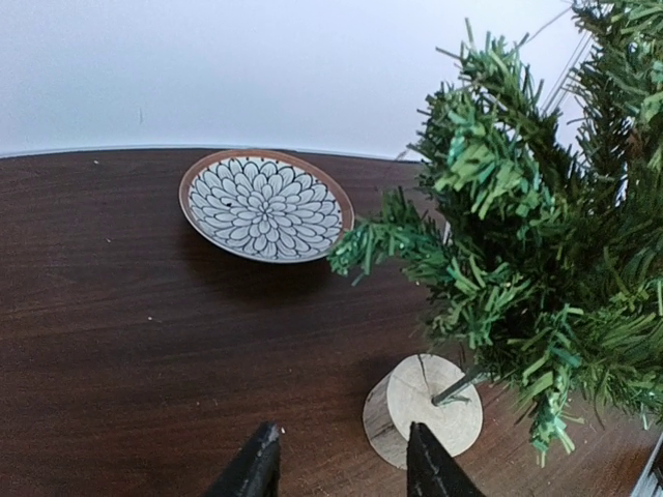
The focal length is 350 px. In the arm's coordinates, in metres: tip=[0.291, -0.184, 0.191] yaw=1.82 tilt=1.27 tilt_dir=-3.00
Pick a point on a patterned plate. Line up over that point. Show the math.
Patterned plate: pixel (265, 206)
Spot straight below the gripper: below the image
Offset right in the image ≈ -0.048 m
Offset up in the image ≈ 0.318 m
Image right, in the arm's axes = (cos(yaw), sin(yaw)) = (cos(1.82), sin(1.82)) = (-0.247, 0.969)
Image up, in the arm's axes = (-sin(yaw), cos(yaw)) = (-0.969, -0.247)
Move = offset right × image right + offset up × image up = -0.048 × (-0.247, 0.969) + 0.318 × (-0.969, -0.247) = (-0.296, -0.125) m
Goal = tip + move = (0.291, -0.184) + (-0.296, -0.125) = (-0.005, -0.309) m
Distance to move = √((-0.296)² + (-0.125)²) = 0.321 m
Already lined up (within 0.02 m)? 0.321 ≥ 0.02, so no
